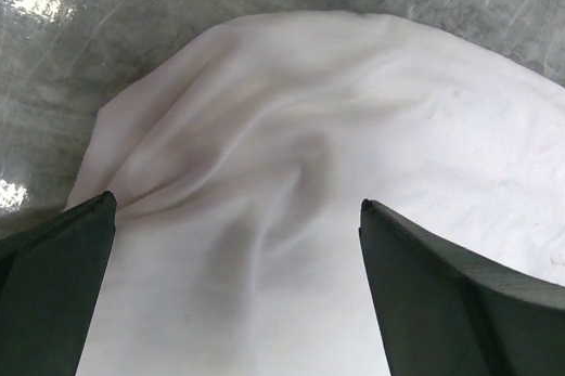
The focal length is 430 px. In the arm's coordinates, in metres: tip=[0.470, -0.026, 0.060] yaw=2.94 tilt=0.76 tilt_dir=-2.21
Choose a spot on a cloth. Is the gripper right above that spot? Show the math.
Cloth: pixel (241, 156)
Going straight down, the gripper lands at: (207, 180)
Error right in the image: about 0.017 m
Error up in the image: about 0.009 m
Image right, in the arm's axes = (cos(yaw), sin(yaw)) = (cos(2.94), sin(2.94)) = (-0.980, 0.200)
Image up, in the arm's axes = (-sin(yaw), cos(yaw)) = (-0.200, -0.980)
Move = error right * image right + error up * image up = 0.017 * (-0.980, 0.200) + 0.009 * (-0.200, -0.980) = (-0.018, -0.005) m
New position = tip + move = (0.470, -0.026) + (-0.018, -0.005) = (0.452, -0.031) m
Length of the move = sqrt((-0.018)^2 + (-0.005)^2) = 0.019 m
Lined up (within 0.02 m)? 0.019 < 0.02, so yes
